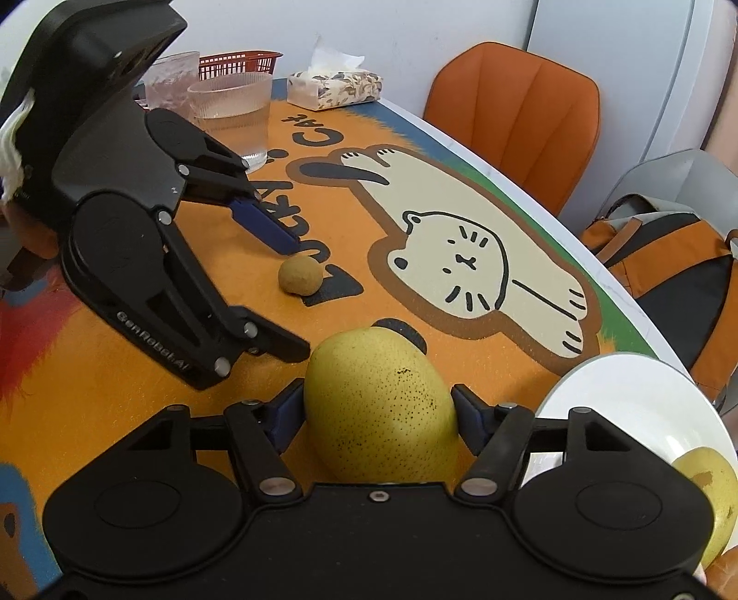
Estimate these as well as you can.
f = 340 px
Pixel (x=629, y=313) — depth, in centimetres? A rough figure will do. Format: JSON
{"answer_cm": 26}

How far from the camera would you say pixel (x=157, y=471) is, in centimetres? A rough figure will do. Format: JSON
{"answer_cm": 5}

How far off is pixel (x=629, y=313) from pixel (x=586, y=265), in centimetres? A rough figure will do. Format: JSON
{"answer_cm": 7}

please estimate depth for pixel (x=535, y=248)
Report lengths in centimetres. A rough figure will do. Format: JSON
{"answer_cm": 30}

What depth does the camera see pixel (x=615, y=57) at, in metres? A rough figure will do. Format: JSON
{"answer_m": 0.55}

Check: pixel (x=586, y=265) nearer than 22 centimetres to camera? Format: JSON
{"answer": false}

